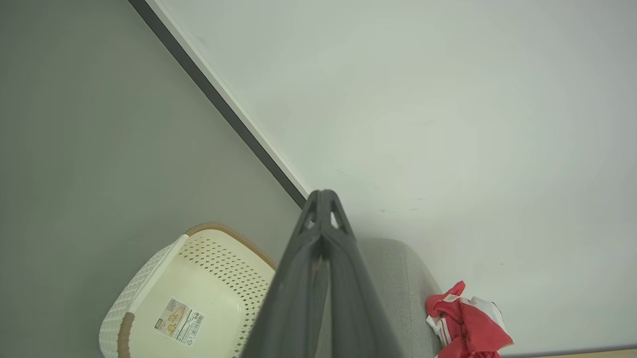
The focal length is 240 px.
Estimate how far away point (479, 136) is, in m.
0.593
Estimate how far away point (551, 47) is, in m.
0.458
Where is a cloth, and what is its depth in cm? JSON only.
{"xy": [465, 321], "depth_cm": 51.9}
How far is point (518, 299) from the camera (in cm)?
97.0
